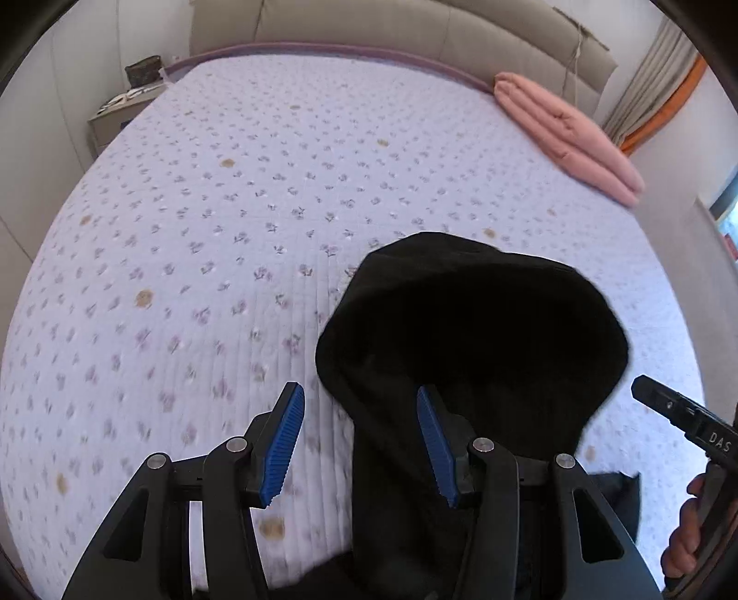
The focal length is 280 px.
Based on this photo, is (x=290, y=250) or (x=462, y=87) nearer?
(x=290, y=250)

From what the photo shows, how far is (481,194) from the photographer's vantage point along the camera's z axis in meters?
0.413

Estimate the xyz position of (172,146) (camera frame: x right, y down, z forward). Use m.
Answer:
(-0.313, -0.273, 0.324)

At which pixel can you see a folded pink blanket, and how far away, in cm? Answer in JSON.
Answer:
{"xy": [567, 134], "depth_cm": 56.5}

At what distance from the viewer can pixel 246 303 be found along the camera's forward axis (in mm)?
239

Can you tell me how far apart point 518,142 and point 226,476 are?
2.982 feet

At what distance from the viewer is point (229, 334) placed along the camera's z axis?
0.223 m

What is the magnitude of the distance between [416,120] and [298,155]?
1.048 ft

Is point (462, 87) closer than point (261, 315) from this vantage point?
No

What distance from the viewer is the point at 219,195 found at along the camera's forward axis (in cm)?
29.1

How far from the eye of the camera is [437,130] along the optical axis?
0.502m

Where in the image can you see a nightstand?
[124,106]

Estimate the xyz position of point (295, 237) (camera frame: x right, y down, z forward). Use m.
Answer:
(-0.072, -0.080, 0.285)

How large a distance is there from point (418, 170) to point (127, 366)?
1.493ft

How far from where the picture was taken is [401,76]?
2.218 feet

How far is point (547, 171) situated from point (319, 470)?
0.818m

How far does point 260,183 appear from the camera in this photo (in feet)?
1.030

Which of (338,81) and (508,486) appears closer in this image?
(508,486)

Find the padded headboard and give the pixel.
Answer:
(415, 27)

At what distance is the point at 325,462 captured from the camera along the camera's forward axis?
19.5cm

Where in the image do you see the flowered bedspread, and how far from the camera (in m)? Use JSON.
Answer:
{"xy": [193, 240], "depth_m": 0.256}
